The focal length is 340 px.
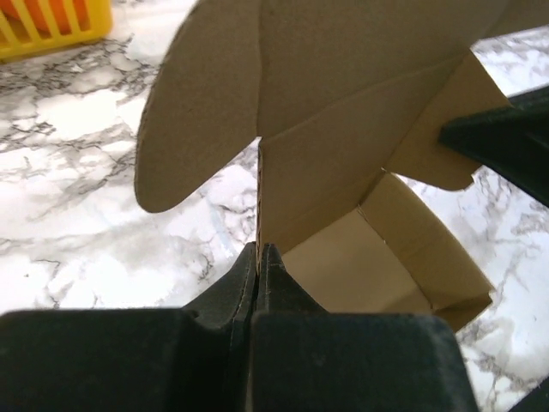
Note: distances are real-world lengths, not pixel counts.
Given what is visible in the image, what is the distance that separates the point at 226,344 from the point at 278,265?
0.07 metres

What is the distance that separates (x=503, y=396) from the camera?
27.1 centimetres

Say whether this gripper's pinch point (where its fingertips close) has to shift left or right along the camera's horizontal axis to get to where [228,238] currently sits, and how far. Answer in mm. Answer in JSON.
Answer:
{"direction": "left", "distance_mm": 31}

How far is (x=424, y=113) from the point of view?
0.17 m

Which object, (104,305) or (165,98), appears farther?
(104,305)

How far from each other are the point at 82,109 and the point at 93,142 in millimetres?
30

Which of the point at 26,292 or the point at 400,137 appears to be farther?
the point at 26,292

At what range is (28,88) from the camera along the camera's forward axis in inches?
10.21

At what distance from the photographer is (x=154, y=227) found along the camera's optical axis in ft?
0.82

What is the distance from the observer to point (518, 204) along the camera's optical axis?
335 mm

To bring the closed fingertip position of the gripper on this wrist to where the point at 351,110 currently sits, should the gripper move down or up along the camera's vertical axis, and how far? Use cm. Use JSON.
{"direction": "up", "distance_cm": 5.5}

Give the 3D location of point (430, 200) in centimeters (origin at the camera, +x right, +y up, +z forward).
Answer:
(14.3, 0.9, 31.2)

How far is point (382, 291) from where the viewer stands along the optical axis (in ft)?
0.86

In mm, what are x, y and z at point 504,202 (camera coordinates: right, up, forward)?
(227, 7, 332)

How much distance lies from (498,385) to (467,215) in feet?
0.48

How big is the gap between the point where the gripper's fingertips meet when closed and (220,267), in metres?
0.11

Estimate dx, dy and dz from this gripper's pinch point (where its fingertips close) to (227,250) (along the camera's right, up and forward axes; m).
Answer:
(-0.031, -0.012, 0.108)

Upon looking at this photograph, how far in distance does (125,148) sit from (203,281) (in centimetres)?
12.1

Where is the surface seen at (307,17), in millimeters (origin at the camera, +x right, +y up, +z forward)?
(7, 43, 74)

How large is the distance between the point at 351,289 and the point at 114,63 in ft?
0.88

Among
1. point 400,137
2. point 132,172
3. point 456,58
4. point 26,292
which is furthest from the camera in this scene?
point 132,172

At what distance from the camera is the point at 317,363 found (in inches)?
1.20

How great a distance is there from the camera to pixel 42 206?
0.24 metres

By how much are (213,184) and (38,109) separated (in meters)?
0.15

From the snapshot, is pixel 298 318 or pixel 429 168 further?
pixel 429 168

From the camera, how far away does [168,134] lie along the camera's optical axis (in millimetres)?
84

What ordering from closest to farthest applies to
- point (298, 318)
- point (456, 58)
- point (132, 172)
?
1. point (298, 318)
2. point (456, 58)
3. point (132, 172)
